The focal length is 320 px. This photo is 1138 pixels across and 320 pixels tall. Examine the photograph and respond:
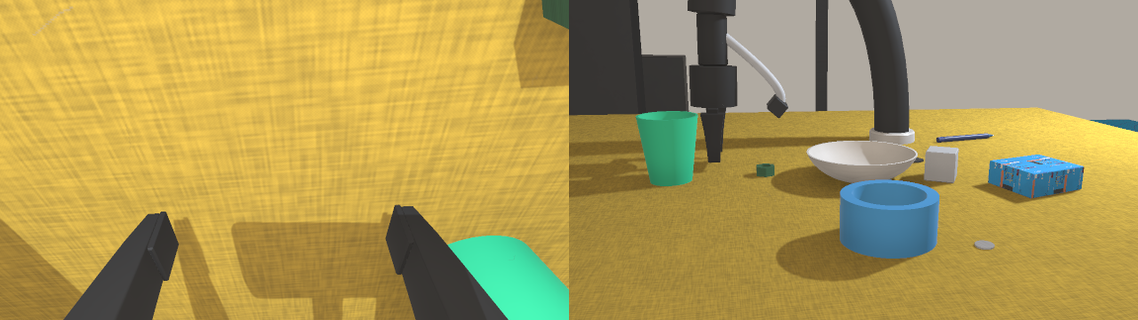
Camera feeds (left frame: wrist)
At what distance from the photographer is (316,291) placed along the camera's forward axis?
163 mm

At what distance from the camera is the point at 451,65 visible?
86mm

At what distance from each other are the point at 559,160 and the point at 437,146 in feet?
0.15

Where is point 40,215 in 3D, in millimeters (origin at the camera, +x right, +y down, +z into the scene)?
(-90, 21, 119)

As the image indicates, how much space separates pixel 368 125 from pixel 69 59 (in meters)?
0.08

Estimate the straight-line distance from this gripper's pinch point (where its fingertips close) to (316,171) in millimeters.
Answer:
22

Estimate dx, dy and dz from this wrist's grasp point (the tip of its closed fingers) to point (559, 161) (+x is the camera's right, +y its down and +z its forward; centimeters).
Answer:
(9.5, -2.1, 0.1)

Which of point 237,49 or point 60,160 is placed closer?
point 237,49

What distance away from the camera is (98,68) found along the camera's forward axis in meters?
0.08

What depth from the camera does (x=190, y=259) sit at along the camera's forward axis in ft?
0.46

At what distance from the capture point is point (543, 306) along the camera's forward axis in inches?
4.29

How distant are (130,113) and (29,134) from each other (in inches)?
1.27

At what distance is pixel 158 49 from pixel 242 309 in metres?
0.14

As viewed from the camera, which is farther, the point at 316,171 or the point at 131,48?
the point at 316,171

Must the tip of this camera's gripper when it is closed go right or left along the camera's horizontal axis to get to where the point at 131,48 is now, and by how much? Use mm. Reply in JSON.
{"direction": "left", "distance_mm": 37}

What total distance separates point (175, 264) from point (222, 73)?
0.10 m

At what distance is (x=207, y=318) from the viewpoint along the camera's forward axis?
0.18 m

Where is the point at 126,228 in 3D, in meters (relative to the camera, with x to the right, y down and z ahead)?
(-0.061, 0.026, 0.125)

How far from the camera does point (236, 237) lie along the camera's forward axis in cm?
13.2

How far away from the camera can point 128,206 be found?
0.12 m

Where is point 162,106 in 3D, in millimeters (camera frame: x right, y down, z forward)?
(-34, -15, 91)

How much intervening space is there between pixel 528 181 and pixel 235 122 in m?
0.11

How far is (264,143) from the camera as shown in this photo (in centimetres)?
10.1
